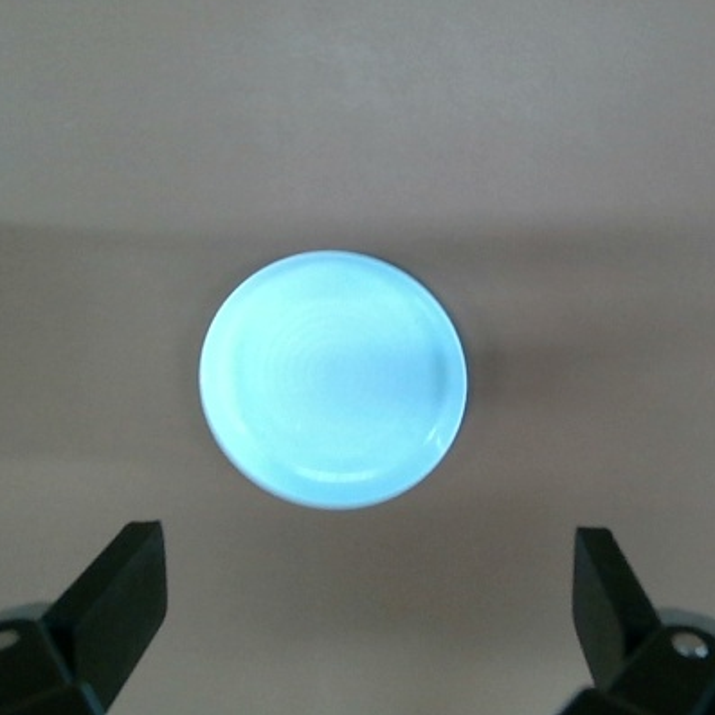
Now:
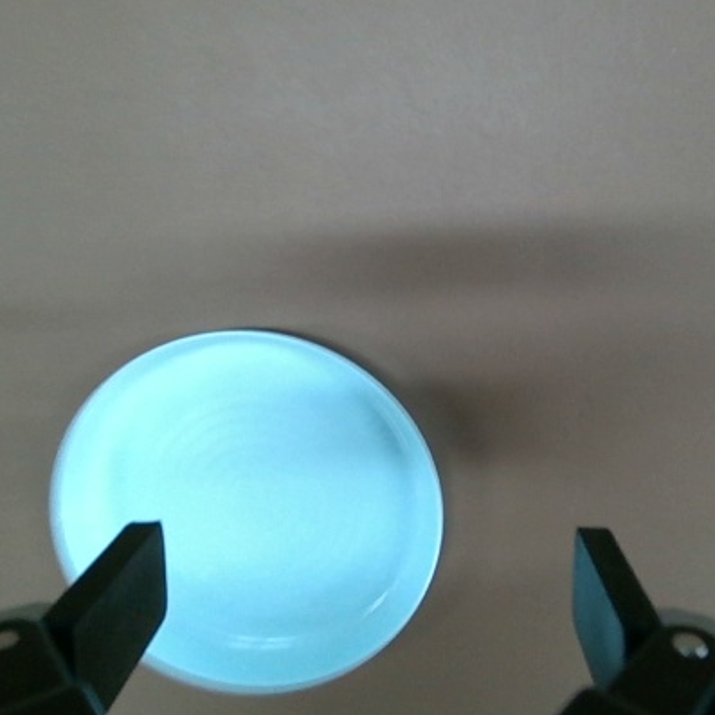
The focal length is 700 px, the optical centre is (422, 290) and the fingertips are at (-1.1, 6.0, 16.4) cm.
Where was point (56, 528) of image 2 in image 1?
[197, 391]
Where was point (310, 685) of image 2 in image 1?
[359, 506]
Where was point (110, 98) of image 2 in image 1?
[245, 90]
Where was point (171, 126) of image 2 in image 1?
[287, 111]
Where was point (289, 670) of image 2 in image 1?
[347, 496]
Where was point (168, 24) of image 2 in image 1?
[287, 40]
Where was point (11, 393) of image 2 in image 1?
[170, 296]
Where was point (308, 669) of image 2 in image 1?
[360, 494]
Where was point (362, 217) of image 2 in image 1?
[416, 176]
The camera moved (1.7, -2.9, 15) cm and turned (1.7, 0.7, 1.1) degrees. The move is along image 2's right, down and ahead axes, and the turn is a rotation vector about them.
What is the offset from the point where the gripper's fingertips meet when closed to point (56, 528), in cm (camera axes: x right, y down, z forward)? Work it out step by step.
Same point in image 1: (197, 391)
Lens distortion: small
With the camera's turn undone = (197, 391) rotated by (-1.7, -0.7, -1.1) degrees = (189, 417)
Parallax in x = 189 - 56 = 133 px
Pixels from centre = 189 - 422 = -233 px
Depth = (focal length * move right - pixels from centre * move ahead) / parallax = (700 * 1.7 - (-233) * 15) / 133 = (1190 - (-3495)) / 133 = 4685 / 133 = 35.2 cm
Right of the camera: about -18.6 cm
Down from the camera: about 12.1 cm
From the fingertips = (right, down, depth) - fingertips = (-18.6, 12.1, 35.2) - (-1.1, 6.0, 16.4) = (-17.5, 6.1, 18.8) cm
Between the fingers? no
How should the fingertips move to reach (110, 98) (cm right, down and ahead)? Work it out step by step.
Same point in image 1: (245, 90)
Lens distortion: small
With the camera's turn undone = (245, 90) rotated by (-1.7, -0.7, -1.1) degrees = (234, 115)
Parallax in x = 234 - 110 = 124 px
Pixels from centre = 234 - 422 = -188 px
Depth = (focal length * move right - pixels from centre * move ahead) / parallax = (700 * 1.7 - (-188) * 15) / 124 = (1190 - (-2820)) / 124 = 4010 / 124 = 32.3 cm
Right of the camera: about -14.5 cm
Down from the camera: about -9.0 cm
From the fingertips = (right, down, depth) - fingertips = (-14.5, -9.0, 32.3) - (-1.1, 6.0, 16.4) = (-13.4, -15.0, 15.9) cm
Between the fingers? no
